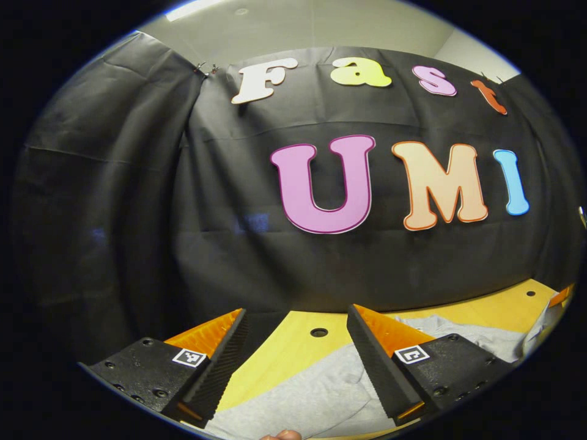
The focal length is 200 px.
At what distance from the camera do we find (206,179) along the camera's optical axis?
2.199 feet

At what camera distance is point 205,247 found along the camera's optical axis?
667 mm

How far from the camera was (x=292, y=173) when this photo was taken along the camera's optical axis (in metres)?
0.605

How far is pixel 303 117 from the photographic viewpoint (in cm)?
60.4

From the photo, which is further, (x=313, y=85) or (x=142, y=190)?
(x=313, y=85)

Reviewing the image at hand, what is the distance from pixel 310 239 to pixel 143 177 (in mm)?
588

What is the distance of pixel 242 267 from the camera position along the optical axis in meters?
0.654

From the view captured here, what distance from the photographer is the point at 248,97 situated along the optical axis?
0.667 m

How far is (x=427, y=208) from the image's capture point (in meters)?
0.493

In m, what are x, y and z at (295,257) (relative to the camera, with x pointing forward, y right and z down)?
(0.613, 0.005, 0.136)

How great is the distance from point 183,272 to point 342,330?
0.624m

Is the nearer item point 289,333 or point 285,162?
point 289,333

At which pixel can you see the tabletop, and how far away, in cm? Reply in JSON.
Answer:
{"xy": [319, 332], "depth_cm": 48.5}

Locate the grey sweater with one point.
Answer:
(309, 397)

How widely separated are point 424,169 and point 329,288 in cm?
52.9

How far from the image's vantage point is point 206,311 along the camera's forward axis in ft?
2.171

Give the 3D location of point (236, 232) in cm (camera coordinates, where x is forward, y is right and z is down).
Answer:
(65.5, -19.8, 4.9)

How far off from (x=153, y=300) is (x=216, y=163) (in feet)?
1.969
